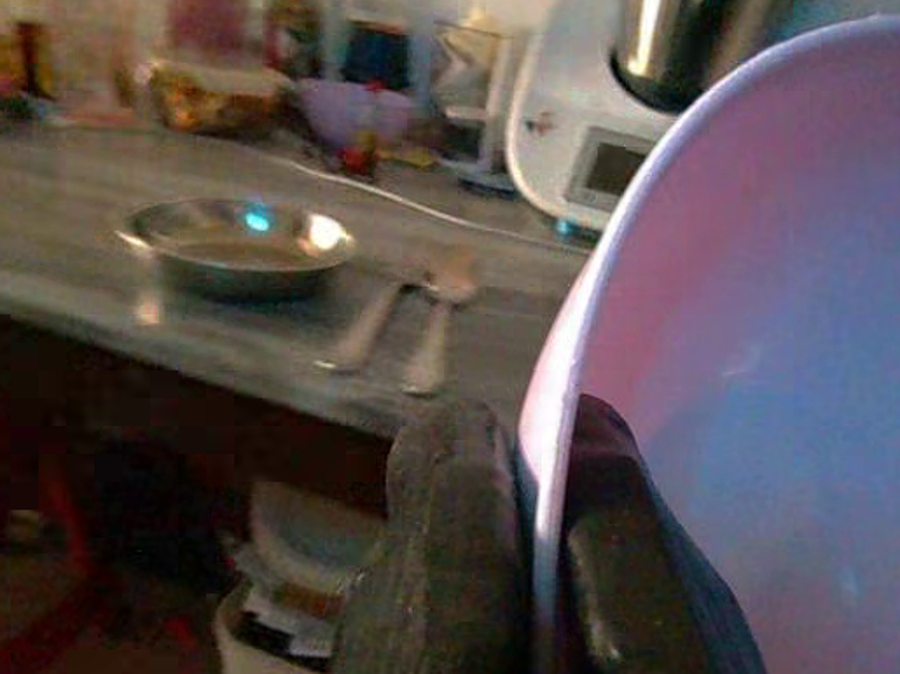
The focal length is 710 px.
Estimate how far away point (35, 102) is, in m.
0.78
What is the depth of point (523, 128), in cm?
69.1
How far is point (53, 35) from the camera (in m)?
0.75
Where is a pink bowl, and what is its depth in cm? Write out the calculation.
Location: (336, 105)
Opposite edges: (304, 111), (407, 123)
Size in pixels = sqrt((407 - 304)^2 + (123 - 111)^2) = 104 px
True size: about 12.7 cm
Distance = focal length * true size / size in pixels = 710 * 12.7 / 104 = 86.7 cm
